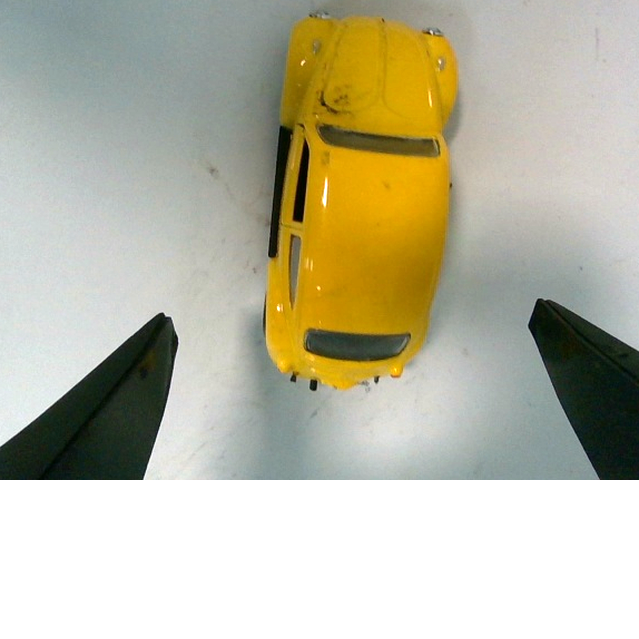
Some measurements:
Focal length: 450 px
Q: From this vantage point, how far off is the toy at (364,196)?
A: 0.098 metres
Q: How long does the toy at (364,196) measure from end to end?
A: 0.094 metres
